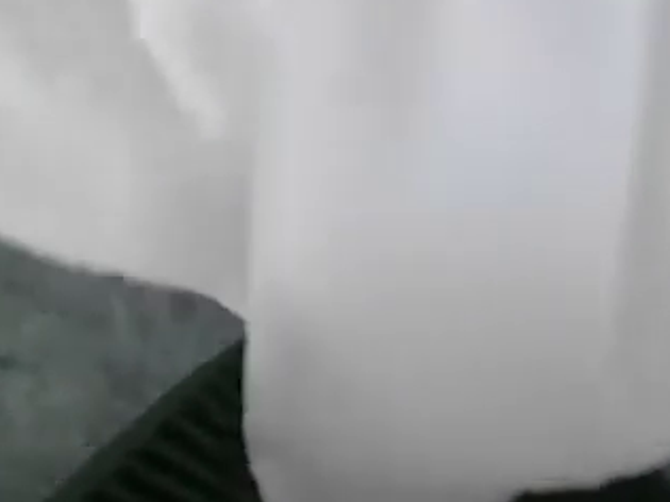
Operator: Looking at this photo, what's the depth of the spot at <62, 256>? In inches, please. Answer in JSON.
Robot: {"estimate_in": 6}
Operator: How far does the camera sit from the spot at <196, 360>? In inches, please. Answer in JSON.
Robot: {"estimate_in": 6}
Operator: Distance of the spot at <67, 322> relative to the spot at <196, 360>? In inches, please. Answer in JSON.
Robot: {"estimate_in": 1}
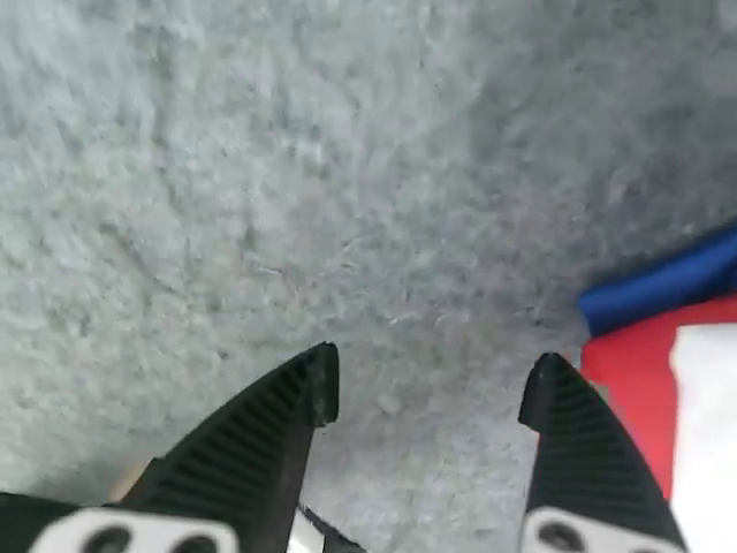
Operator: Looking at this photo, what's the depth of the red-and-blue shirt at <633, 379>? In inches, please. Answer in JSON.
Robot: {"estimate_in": 6}
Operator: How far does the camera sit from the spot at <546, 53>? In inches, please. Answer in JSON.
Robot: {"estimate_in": 6}
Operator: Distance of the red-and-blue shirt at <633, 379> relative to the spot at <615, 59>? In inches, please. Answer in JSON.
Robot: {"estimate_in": 4}
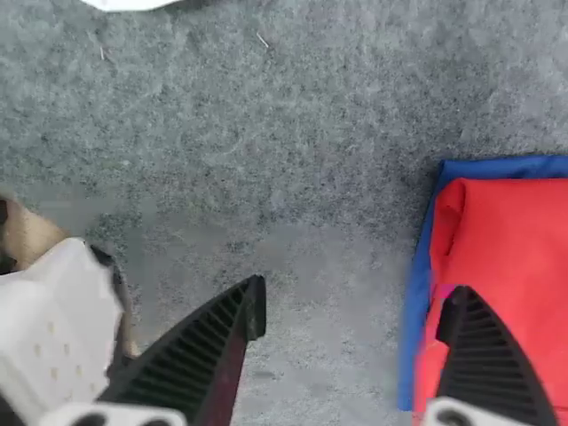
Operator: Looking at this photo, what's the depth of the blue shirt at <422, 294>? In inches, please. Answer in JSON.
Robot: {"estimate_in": 9}
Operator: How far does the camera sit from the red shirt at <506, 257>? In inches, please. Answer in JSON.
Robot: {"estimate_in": 7}
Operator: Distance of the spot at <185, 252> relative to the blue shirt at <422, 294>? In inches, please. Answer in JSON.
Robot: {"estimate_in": 5}
